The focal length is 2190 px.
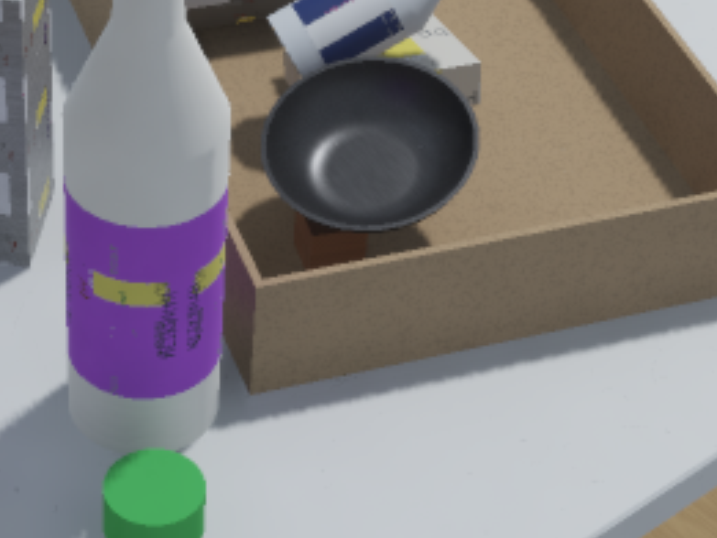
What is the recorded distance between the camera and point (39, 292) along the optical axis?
1.162 meters

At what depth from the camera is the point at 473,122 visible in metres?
1.169

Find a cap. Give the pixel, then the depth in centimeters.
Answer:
(155, 506), 101.9 centimeters

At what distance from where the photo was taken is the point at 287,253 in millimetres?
1195

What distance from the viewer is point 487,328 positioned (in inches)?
45.20

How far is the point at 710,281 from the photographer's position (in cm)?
118.8

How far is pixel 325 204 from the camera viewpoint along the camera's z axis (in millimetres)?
1174

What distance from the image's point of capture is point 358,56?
1.224 metres

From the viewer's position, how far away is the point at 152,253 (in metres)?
0.991
